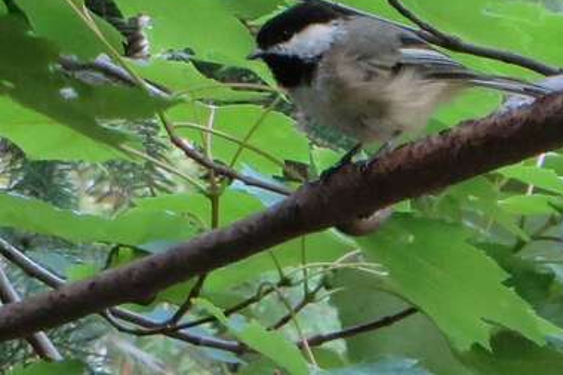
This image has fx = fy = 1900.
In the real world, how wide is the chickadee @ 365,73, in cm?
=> I'd estimate 5.4 centimetres.
